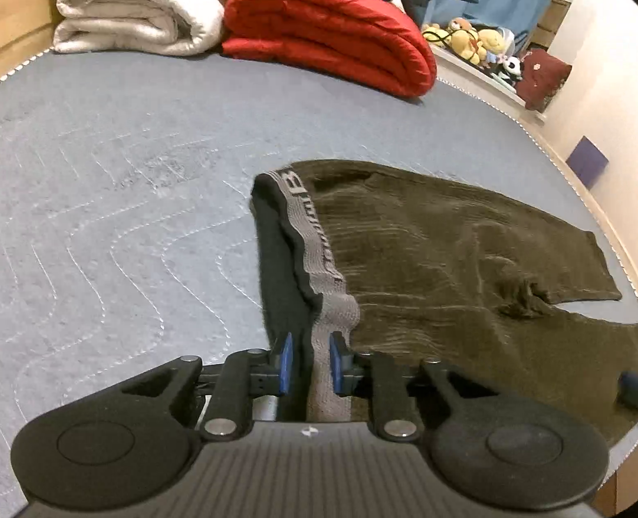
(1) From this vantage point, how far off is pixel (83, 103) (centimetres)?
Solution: Roughly 40.7 cm.
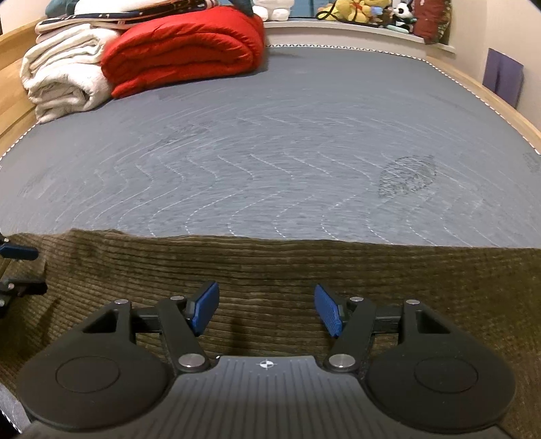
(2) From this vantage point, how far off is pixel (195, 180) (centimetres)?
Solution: Roughly 36.0 cm.
